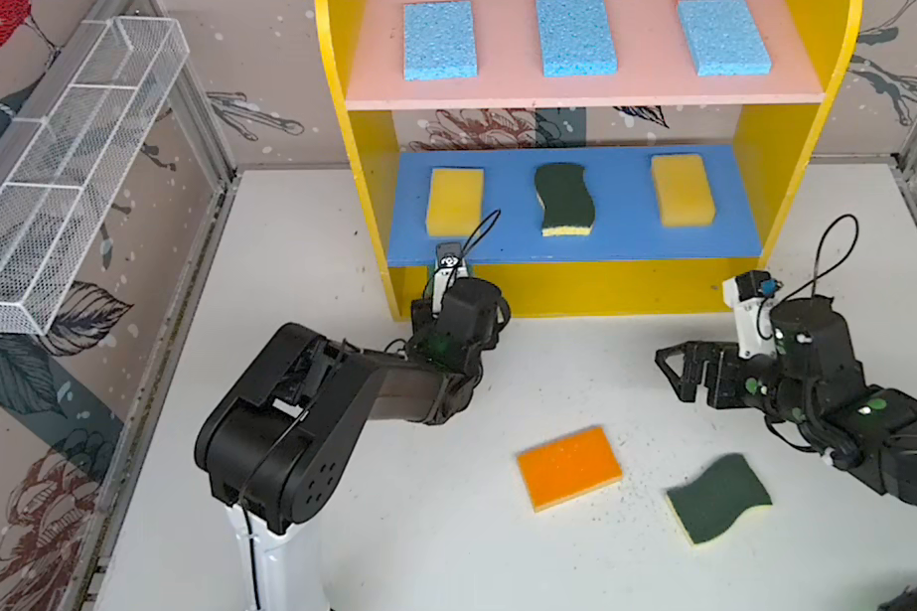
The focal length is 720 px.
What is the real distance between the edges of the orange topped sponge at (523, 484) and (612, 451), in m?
0.117
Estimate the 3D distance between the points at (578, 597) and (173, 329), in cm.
70.3
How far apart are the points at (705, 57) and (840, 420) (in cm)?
37.7
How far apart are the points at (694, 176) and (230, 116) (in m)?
0.761
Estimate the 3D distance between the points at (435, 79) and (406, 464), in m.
0.475
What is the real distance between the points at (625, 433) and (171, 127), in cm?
83.4
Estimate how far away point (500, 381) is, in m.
0.972
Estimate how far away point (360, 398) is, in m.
0.529
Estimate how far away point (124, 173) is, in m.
0.804
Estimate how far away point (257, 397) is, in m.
0.532
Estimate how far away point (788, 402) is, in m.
0.700
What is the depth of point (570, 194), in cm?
97.7
